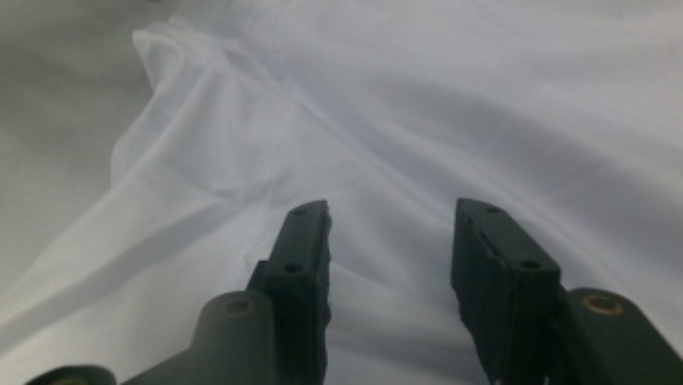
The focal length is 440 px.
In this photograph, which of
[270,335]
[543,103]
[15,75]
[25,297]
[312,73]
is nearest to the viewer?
[270,335]

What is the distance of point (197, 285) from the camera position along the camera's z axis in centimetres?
12.8

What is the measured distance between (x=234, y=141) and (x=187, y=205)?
2.7 centimetres

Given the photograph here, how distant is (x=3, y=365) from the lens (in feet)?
0.38

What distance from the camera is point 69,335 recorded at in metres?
0.12

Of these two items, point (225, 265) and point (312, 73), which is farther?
point (312, 73)

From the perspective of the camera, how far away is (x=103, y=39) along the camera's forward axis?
20.0 cm

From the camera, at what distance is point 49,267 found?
0.13 metres

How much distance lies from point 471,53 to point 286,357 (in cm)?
13.1

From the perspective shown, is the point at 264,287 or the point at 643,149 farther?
the point at 643,149

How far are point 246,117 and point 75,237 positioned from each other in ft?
0.22

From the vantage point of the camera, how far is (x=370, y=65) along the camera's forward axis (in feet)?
0.53

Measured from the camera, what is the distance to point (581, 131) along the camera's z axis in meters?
0.14

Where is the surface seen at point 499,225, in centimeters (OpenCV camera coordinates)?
(3.1, 0.6, 8.4)

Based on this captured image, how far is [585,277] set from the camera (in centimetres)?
11.4

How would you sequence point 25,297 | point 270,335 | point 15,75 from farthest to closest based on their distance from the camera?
1. point 15,75
2. point 25,297
3. point 270,335

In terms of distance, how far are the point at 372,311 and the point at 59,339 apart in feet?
0.28

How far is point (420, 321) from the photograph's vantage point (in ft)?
0.38

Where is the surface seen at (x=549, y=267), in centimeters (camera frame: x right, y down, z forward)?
(3.3, 1.2, 6.9)

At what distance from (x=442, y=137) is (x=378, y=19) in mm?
62

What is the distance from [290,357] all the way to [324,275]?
0.060 feet

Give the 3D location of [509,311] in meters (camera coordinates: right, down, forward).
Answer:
(0.027, 0.019, 0.070)

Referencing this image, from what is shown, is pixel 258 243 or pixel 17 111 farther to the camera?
pixel 17 111
